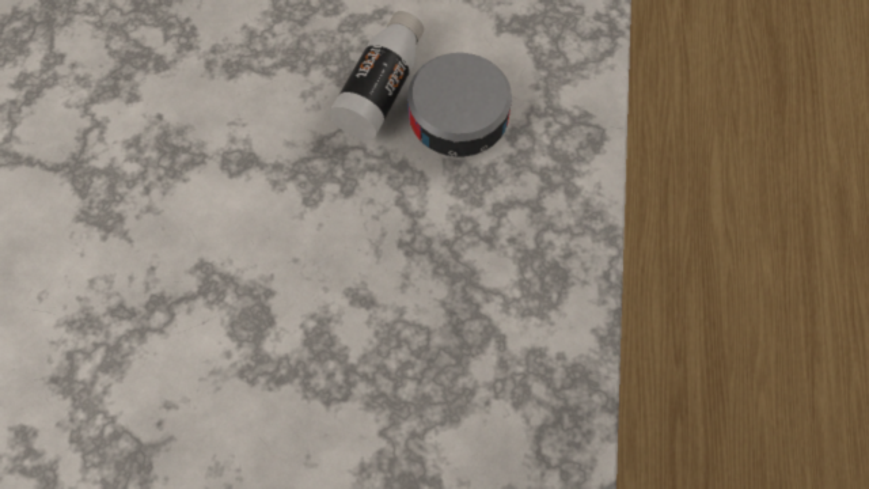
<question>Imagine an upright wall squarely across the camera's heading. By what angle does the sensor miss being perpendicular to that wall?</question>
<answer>23 degrees</answer>
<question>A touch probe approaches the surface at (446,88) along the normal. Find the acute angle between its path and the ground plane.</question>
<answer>90 degrees</answer>
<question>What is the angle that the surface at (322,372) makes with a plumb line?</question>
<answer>90 degrees</answer>
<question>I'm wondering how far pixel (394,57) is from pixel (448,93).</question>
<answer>0.05 m</answer>
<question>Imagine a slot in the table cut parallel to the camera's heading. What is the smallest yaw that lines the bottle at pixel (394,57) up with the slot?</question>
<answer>25 degrees</answer>
